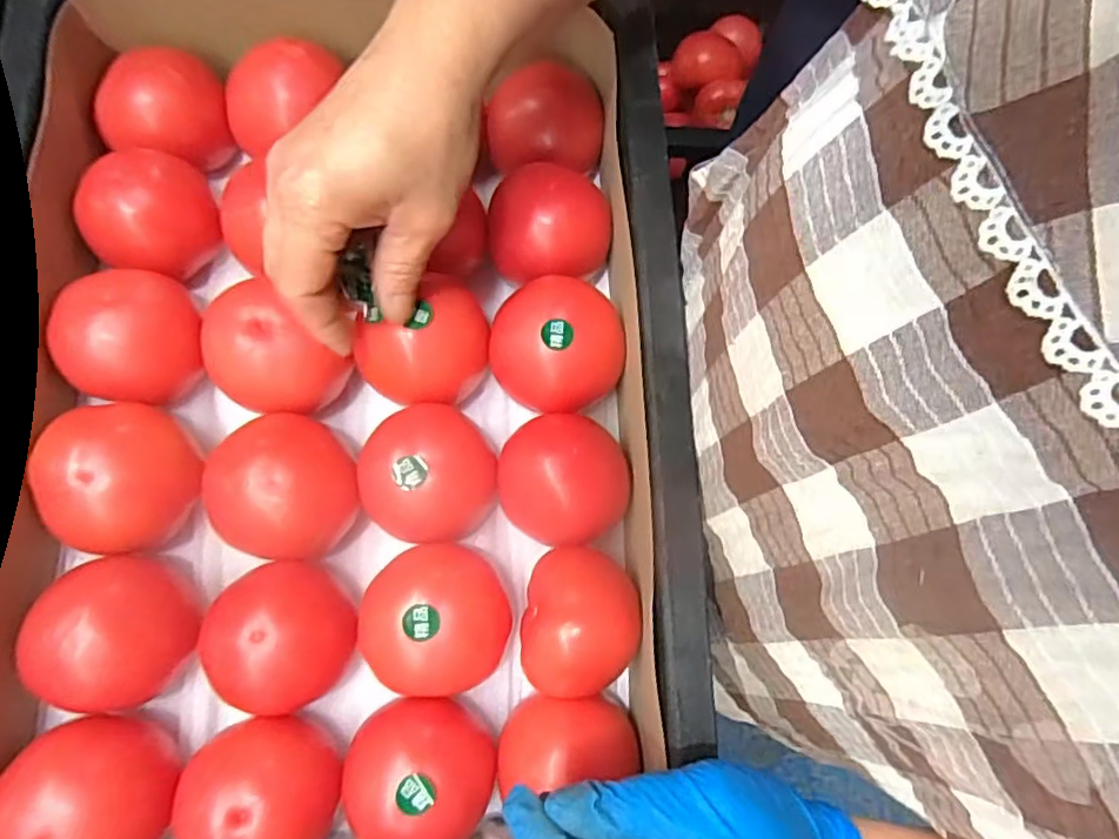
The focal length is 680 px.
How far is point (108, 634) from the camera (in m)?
0.285
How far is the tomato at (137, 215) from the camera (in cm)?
36.3
